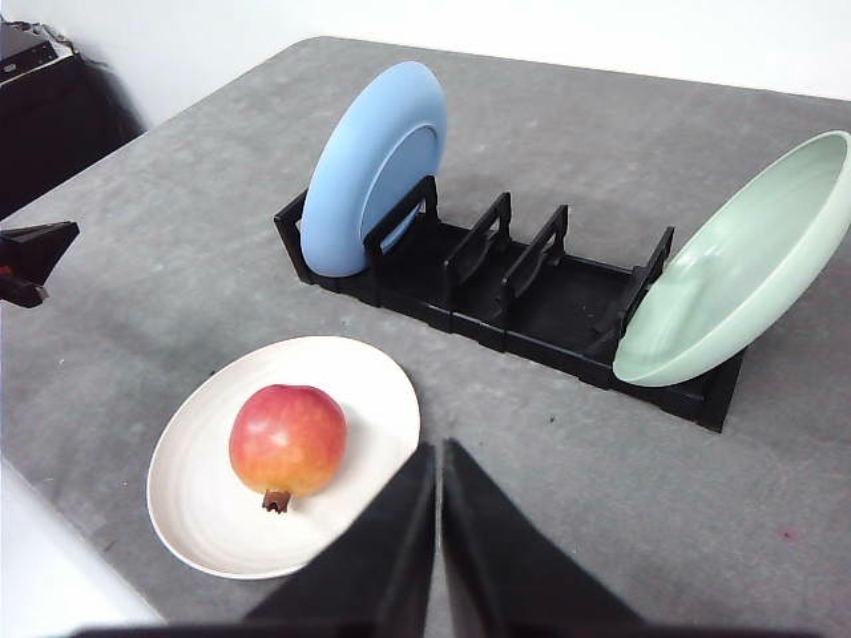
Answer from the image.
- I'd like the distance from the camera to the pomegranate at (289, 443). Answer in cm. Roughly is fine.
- 39 centimeters
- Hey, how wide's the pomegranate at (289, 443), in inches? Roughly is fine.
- 3 inches
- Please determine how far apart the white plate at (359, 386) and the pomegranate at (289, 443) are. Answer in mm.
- 107 millimeters
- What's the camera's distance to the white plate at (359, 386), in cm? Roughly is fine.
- 49 centimeters
